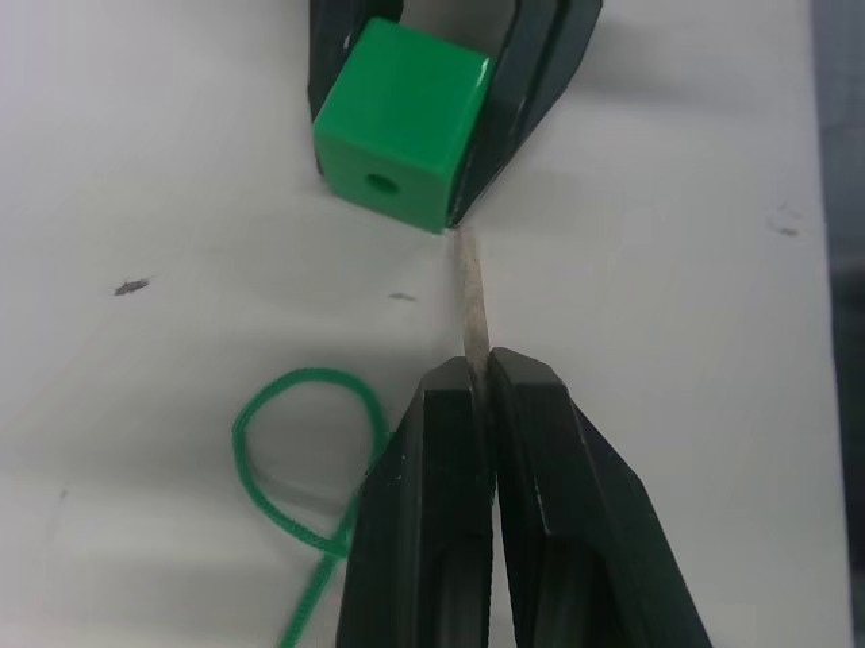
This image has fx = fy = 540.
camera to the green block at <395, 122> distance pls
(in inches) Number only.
4.2
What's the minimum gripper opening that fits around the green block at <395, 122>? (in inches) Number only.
1.2
